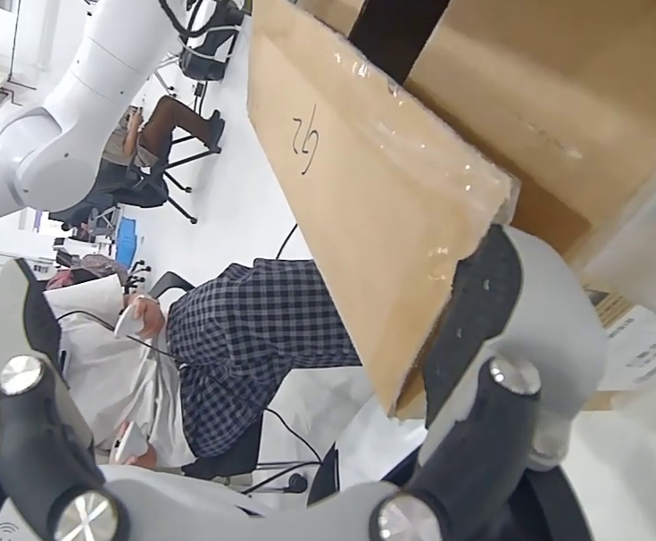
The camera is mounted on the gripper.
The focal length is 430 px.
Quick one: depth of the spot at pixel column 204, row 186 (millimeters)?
Around 2876 mm.

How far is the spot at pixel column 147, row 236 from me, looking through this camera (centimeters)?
Around 403.4 cm.

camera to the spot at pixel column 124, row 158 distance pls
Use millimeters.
Around 2549 mm.

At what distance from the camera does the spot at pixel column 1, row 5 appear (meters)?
Around 4.408 m.

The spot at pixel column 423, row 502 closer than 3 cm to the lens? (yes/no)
No.

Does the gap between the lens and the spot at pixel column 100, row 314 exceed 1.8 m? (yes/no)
No.

